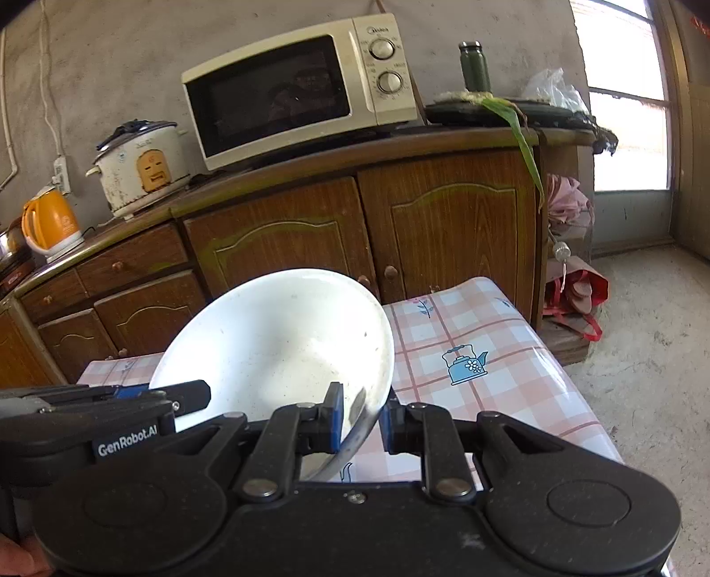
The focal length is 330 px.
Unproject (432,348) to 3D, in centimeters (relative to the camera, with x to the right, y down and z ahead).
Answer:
(10.6, 8.2, 44.5)

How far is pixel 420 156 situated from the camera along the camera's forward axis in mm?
576

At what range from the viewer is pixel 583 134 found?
0.540 m

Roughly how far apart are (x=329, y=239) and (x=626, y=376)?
3.145 ft

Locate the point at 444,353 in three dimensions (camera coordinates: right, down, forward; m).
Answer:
(0.120, 0.086, 0.429)

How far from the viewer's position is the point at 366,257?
0.670m

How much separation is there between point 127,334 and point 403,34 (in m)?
1.223

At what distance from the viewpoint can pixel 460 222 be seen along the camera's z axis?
636 mm

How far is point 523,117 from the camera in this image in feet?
1.696

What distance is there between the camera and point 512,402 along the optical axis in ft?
1.078

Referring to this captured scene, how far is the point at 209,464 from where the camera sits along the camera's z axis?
5.9 cm

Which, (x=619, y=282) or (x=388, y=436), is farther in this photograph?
(x=619, y=282)

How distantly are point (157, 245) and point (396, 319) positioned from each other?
546mm

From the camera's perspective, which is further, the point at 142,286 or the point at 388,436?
the point at 142,286

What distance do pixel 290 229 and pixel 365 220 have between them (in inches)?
5.85

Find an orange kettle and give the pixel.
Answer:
(50, 222)

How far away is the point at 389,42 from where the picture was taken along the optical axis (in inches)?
20.56

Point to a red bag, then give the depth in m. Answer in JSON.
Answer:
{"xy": [577, 293], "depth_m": 0.869}

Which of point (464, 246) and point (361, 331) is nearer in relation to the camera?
point (361, 331)
